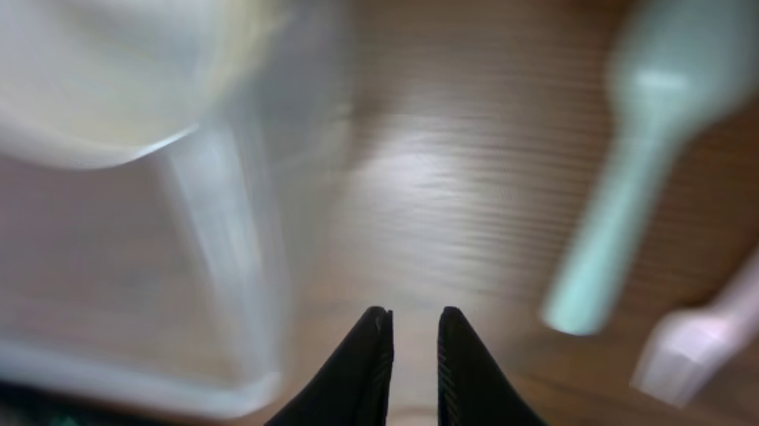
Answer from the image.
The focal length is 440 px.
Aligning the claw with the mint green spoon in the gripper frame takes 9.1 centimeters to the right and 5.4 centimeters up.
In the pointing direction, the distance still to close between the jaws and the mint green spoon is 7.0 centimeters.
